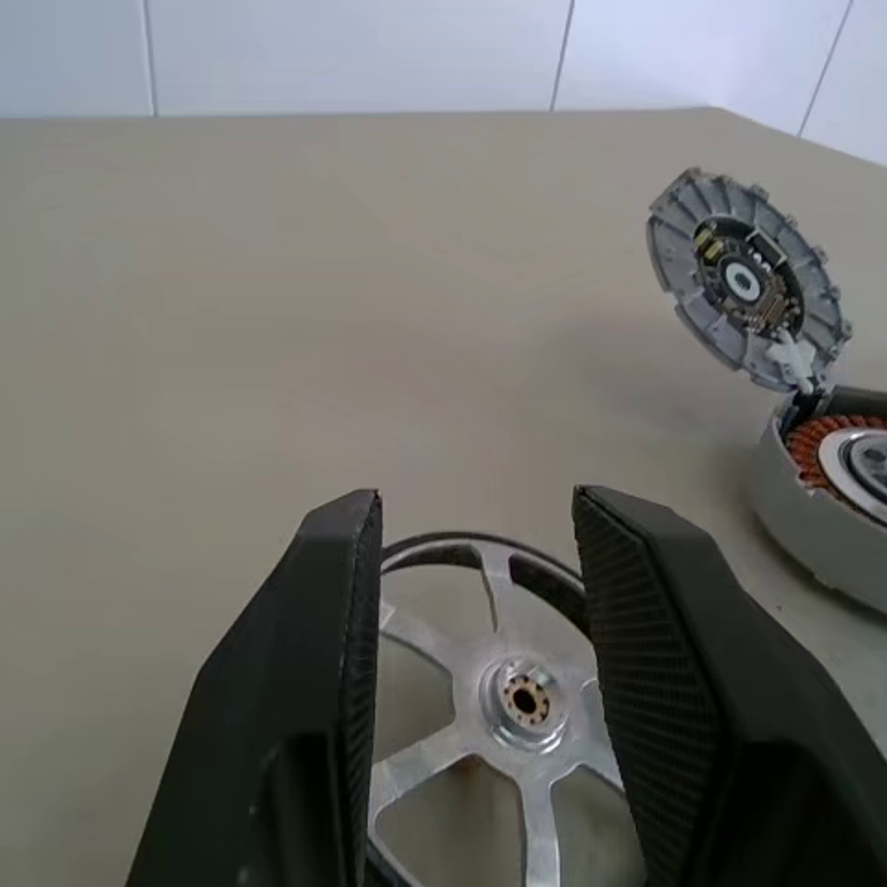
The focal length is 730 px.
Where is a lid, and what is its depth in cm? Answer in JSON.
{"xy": [753, 291], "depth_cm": 25.0}
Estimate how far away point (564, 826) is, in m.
0.145
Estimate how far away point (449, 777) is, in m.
0.148
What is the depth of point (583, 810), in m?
0.147
